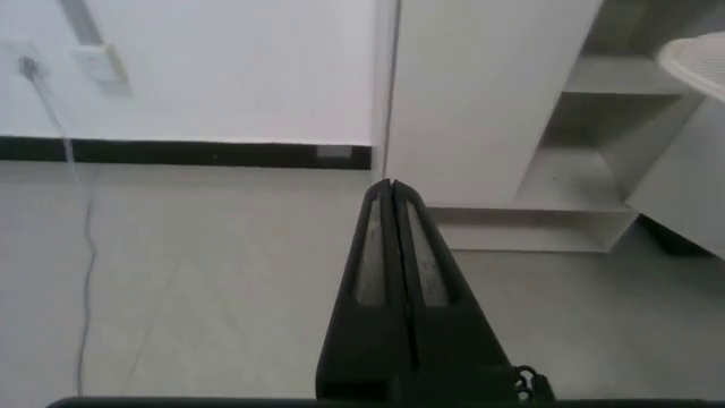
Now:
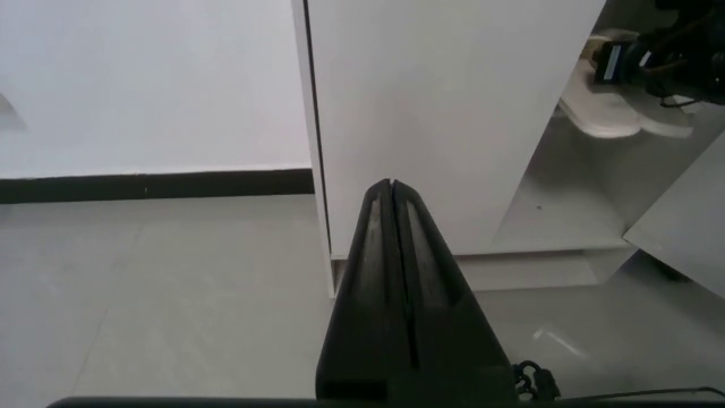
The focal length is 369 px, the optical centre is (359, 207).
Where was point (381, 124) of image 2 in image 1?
[442, 84]
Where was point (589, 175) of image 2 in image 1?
[597, 155]
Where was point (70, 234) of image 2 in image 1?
[155, 188]
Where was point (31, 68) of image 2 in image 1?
[152, 46]
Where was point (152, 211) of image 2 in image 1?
[222, 175]
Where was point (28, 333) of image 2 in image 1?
[126, 261]
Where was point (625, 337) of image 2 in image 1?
[626, 293]
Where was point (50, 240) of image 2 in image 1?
[138, 193]
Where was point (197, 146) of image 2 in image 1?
[268, 120]
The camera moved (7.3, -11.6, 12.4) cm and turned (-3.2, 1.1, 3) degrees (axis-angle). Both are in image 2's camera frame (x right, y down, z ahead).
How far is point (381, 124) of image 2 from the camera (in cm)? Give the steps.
In image 1: (442, 84)
Lens distortion: small
Without the rotation = (442, 84) rotated by (3.2, -1.1, -3) degrees = (429, 57)
Parallax in y = 57 − 124 = -67 px
Pixels from centre = 57 − 207 = -150 px
Depth = (focal length × move down − pixels from centre × move ahead) / parallax = (369 × (-11.6) − (-150) × 12.4) / (-67) = (-4280.4 − (-1860)) / (-67) = -2420.4 / (-67) = 36.1 cm
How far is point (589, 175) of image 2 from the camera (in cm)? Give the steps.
In image 1: (597, 155)
Lens distortion: small
Without the rotation = (597, 155) rotated by (3.2, -1.1, -3) degrees = (586, 122)
Parallax in y = 122 − 175 = -53 px
Pixels from centre = 122 − 207 = -85 px
Depth = (focal length × move down − pixels from centre × move ahead) / parallax = (369 × (-11.6) − (-85) × 12.4) / (-53) = (-4280.4 − (-1054)) / (-53) = -3226.4 / (-53) = 60.9 cm
